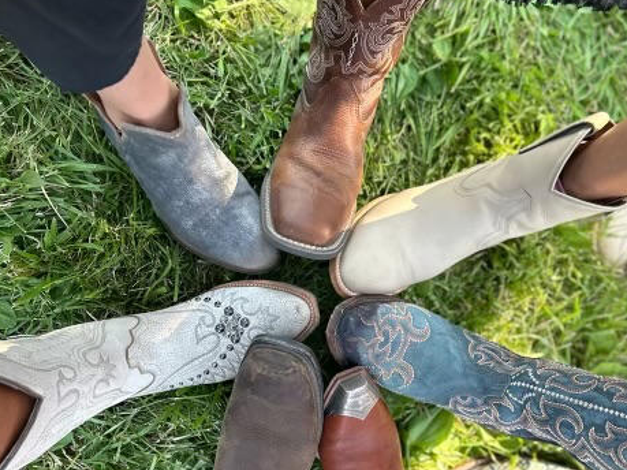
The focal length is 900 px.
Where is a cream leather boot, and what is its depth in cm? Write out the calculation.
Pixel: (465, 215)
Edge pixels: (331, 275), (609, 125)
Span in pixels = √((609 − 331)² + (275 − 125)²) = 316 px
Real span ≈ 26.0 cm
Distance = focal length × real span ÷ span in pixels = 900 × 26.0 ÷ 316 = 74.1 cm
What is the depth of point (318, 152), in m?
0.726
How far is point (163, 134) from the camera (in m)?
0.665
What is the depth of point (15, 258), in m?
0.733
